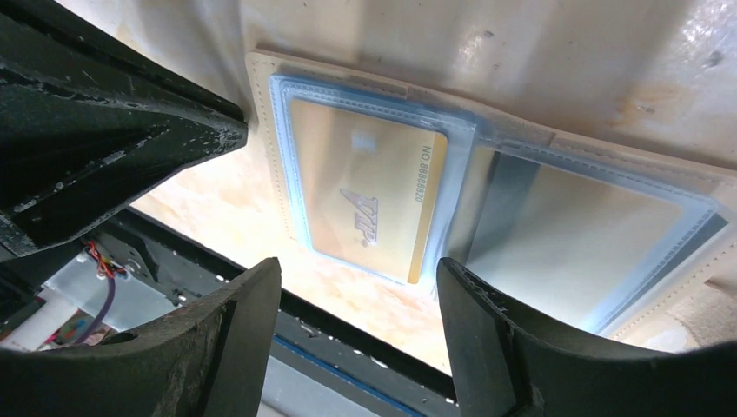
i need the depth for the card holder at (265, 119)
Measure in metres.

0.151 metres

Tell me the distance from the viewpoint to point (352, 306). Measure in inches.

9.4 inches

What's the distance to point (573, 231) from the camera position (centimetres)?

12.4 centimetres

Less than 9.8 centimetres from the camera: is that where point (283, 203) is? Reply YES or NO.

NO

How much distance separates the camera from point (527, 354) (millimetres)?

68 millimetres

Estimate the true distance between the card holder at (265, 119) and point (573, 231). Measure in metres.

0.121 metres

